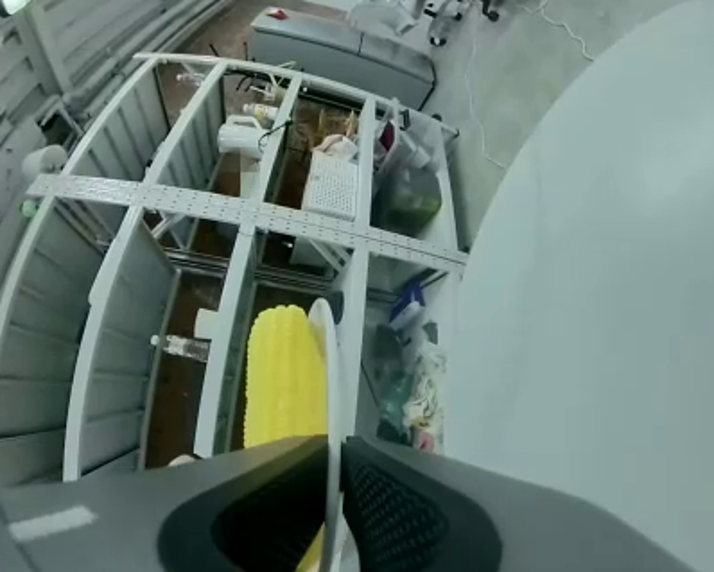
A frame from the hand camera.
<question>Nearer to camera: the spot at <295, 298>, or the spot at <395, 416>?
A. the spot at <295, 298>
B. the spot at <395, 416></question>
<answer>B.</answer>
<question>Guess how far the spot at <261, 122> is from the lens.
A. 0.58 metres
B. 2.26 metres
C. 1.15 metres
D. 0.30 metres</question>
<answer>C.</answer>
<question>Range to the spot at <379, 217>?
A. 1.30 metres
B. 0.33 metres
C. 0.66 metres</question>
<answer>A.</answer>
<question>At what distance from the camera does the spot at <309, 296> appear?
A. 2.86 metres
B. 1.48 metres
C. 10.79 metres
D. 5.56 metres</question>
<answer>B.</answer>
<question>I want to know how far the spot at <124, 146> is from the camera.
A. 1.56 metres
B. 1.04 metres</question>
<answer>B.</answer>
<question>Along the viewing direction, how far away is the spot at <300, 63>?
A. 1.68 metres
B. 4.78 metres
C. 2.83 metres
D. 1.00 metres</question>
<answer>A.</answer>
